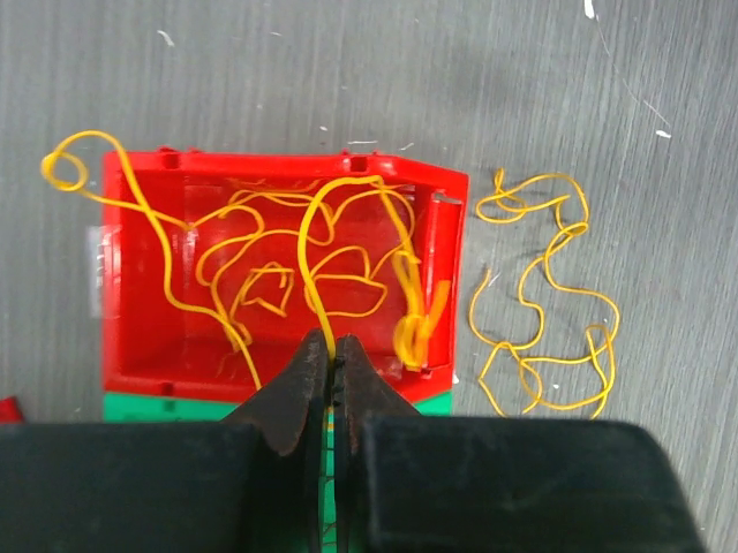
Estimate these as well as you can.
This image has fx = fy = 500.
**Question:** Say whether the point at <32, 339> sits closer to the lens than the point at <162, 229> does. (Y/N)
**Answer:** N.

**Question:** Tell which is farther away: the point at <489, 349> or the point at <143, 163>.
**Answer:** point at <489, 349>

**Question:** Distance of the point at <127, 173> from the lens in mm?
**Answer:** 229

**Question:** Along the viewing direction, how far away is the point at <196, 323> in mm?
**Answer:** 308

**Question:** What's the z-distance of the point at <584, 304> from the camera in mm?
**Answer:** 306

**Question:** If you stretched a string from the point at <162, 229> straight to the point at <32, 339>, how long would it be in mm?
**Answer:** 142

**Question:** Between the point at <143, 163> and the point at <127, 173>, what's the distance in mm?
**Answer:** 9

